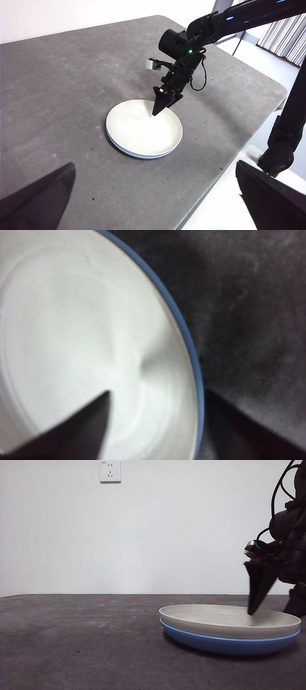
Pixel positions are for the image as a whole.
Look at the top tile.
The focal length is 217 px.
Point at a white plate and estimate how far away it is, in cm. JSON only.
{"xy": [139, 129], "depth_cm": 58.5}
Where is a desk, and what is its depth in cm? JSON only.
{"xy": [57, 86], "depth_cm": 64.3}
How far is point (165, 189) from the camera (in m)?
0.488
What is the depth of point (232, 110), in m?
0.750
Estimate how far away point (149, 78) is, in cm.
77.7
